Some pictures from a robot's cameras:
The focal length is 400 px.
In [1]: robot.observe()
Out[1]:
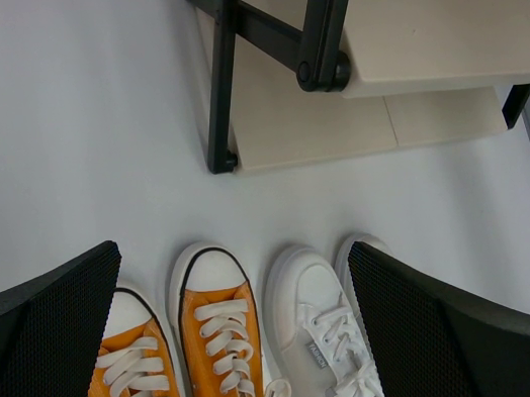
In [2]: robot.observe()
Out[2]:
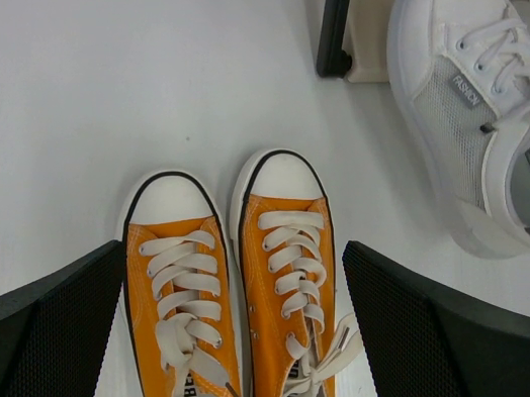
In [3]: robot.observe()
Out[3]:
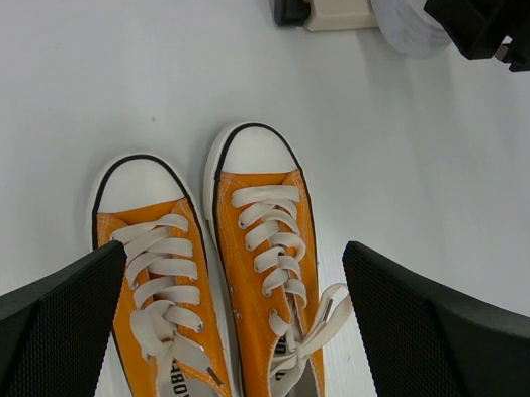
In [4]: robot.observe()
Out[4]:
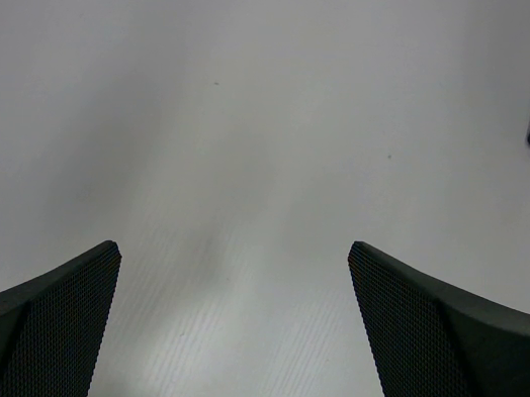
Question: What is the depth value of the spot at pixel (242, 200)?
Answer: About 34.0 centimeters

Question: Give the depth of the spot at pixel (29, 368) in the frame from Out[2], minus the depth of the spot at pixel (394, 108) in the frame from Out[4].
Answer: -30.7 centimeters

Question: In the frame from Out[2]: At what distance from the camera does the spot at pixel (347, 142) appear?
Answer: About 38.8 centimeters

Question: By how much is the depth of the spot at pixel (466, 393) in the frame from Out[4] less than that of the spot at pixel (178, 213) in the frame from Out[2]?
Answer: 21.3 centimeters

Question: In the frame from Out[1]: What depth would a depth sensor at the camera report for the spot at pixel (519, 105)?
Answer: About 63.7 centimeters

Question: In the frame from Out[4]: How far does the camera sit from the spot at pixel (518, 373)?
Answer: About 6.4 centimeters

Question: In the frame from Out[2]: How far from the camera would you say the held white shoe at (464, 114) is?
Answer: About 29.0 centimeters

